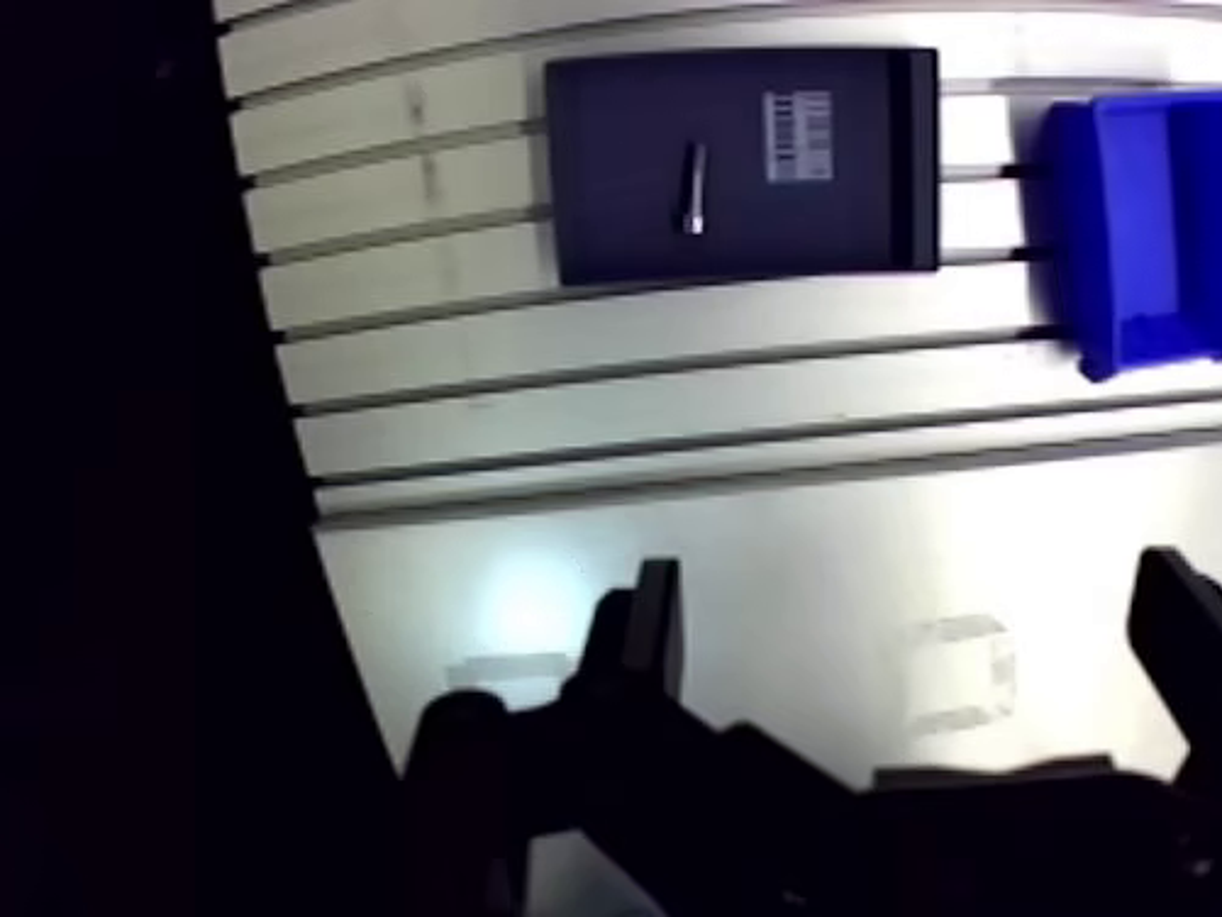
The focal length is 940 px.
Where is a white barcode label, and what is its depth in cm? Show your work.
Pixel: (793, 125)
Edges: (764, 136), (830, 136)
Size in the image = 830 − 764 = 66 px
Actual size ≈ 3.6 cm
Distance = focal length × actual size ÷ size in the image = 940 × 3.6 ÷ 66 = 51.3 cm
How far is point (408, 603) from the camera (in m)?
0.59
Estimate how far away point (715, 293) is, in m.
0.53
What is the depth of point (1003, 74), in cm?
48.5
